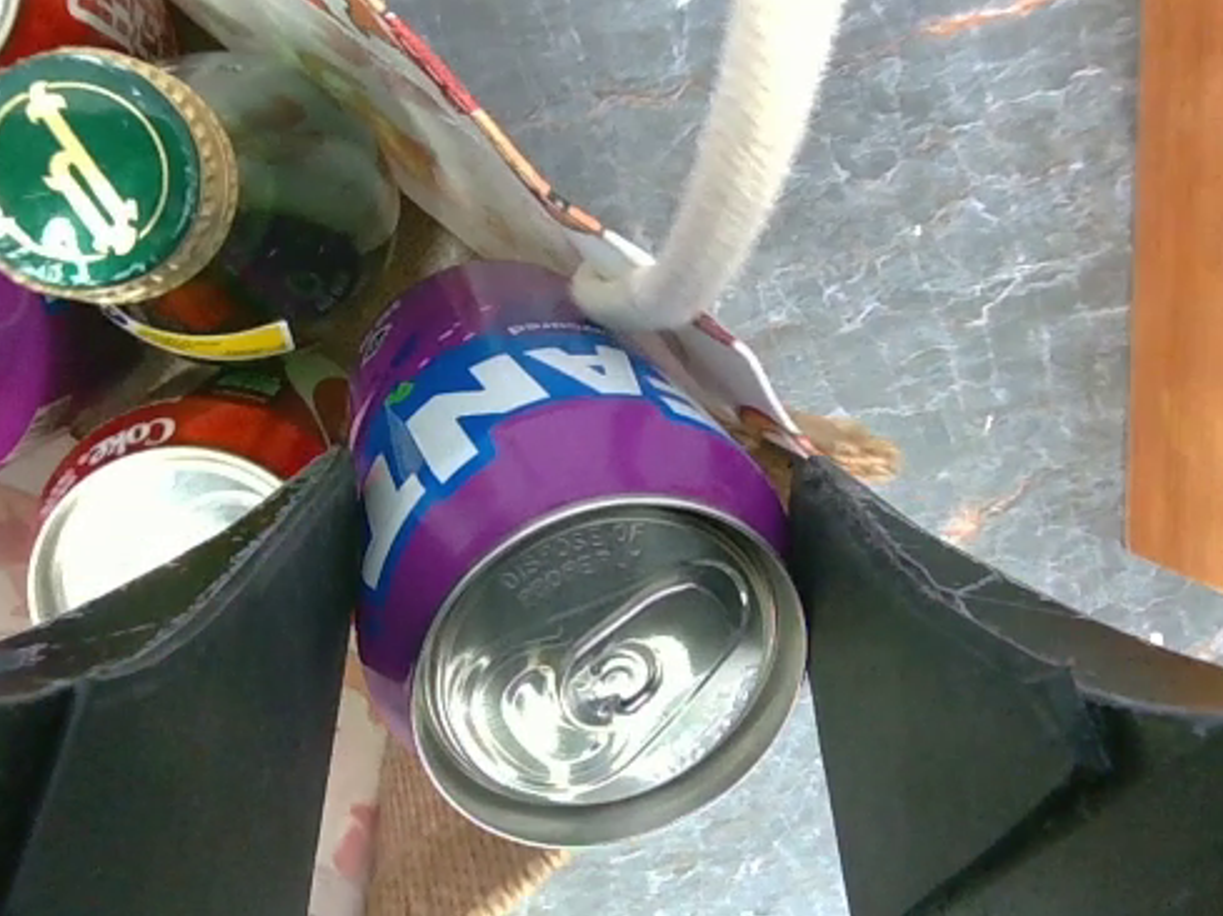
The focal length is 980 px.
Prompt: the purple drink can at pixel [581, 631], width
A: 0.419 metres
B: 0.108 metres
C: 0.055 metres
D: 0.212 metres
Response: C: 0.055 metres

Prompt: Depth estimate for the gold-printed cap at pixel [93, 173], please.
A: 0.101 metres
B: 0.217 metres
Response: A: 0.101 metres

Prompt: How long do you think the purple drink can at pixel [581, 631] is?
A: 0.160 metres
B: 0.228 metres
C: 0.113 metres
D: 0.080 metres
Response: D: 0.080 metres

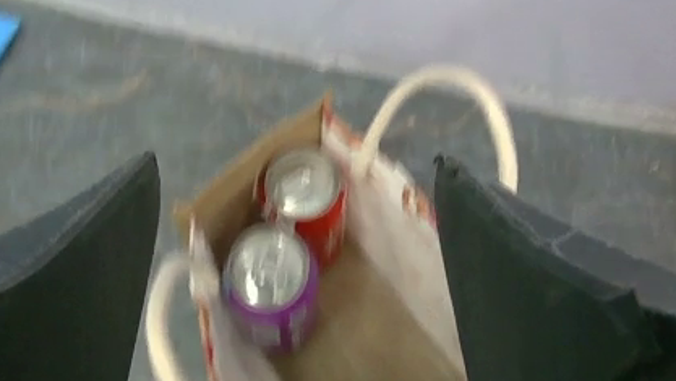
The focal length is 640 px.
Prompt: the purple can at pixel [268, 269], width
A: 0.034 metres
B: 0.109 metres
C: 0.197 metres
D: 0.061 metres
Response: D: 0.061 metres

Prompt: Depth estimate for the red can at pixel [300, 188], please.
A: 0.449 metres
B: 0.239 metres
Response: A: 0.449 metres

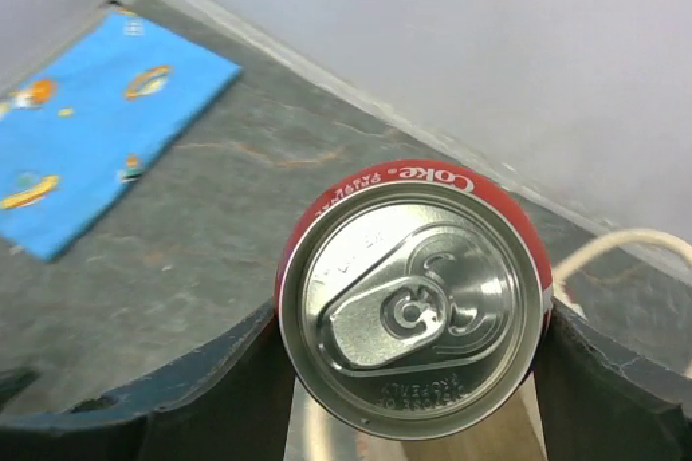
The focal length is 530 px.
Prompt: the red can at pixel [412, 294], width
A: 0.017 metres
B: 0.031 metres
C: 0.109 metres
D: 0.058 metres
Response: D: 0.058 metres

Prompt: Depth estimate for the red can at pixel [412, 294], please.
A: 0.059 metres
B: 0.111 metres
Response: B: 0.111 metres

